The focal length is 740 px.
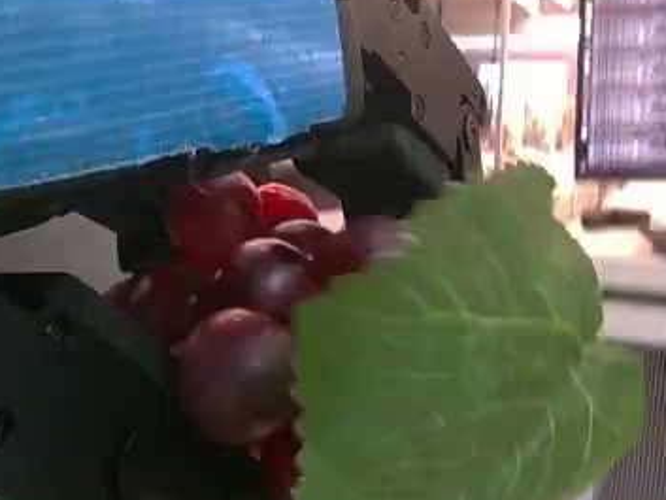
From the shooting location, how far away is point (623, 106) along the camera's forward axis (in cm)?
135.3

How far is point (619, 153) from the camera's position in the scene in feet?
4.482

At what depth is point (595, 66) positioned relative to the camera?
1.364 meters

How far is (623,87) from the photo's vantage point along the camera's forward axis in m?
1.348

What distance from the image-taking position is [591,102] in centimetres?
137.6

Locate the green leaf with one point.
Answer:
(446,391)

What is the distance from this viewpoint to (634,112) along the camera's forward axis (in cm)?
134.6
